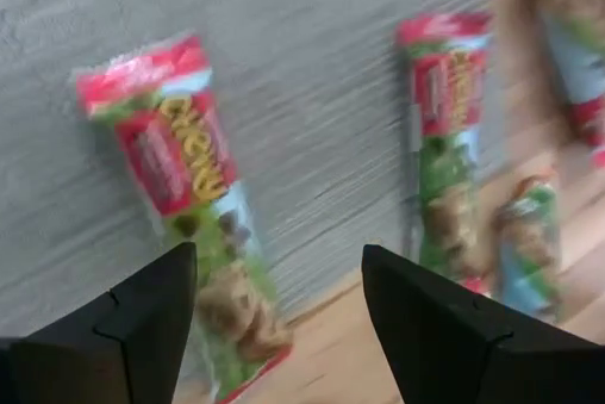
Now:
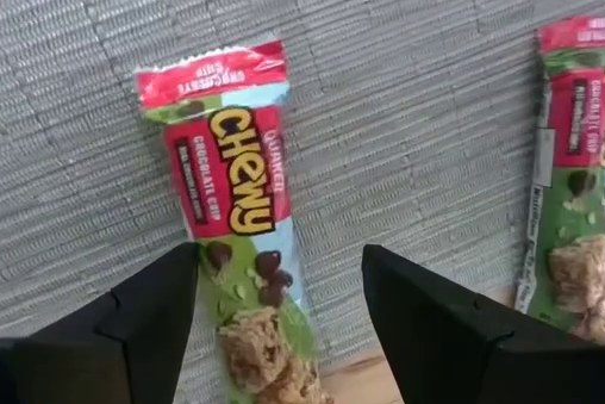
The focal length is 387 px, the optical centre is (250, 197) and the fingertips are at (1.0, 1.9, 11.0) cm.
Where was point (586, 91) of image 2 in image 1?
[437, 72]
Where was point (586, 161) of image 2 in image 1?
[445, 127]
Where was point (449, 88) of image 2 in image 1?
[337, 76]
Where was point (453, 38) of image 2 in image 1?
[334, 34]
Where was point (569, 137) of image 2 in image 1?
[431, 109]
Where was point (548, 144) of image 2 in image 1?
[417, 117]
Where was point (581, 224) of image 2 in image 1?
[447, 176]
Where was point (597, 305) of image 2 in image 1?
[465, 238]
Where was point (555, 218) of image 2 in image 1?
[429, 175]
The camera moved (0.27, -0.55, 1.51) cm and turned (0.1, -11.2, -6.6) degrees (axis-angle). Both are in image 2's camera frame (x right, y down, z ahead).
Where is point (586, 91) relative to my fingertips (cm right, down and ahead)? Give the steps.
Same point in image 1: (437, 72)
Lens distortion: small
Corrected for the turn = (437, 72) rotated by (-0.1, 11.2, 6.6) degrees = (557, 86)
Parallax in x = 557 - 586 = -29 px
Pixels from centre = 557 - 250 = 307 px
Depth = (focal length * move right - pixels from centre * move ahead) / parallax = (387 * 0.27 - 307 * 1.51) / (-29) = (104.49 - 463.57) / (-29) = -359.08 / (-29) = 12.4 cm
Right of the camera ≈ 10.9 cm
Down from the camera ≈ -3.5 cm
Offset = (right, down, depth) - fingertips = (10.9, -3.5, 12.4) - (1.0, 1.9, 11.0) = (9.9, -5.4, 1.4) cm
Between the fingers? no
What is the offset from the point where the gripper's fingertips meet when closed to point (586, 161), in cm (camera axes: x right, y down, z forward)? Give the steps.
Same point in image 1: (445, 127)
Lens distortion: small, but the point shifts too little to triangulate reliably
Depth ≈ 11.9 cm
Right of the camera ≈ 10.5 cm
Down from the camera ≈ -1.1 cm
Offset = (right, down, depth) - fingertips = (10.5, -1.1, 11.9) - (1.0, 1.9, 11.0) = (9.5, -3.0, 0.9) cm
Between the fingers? no
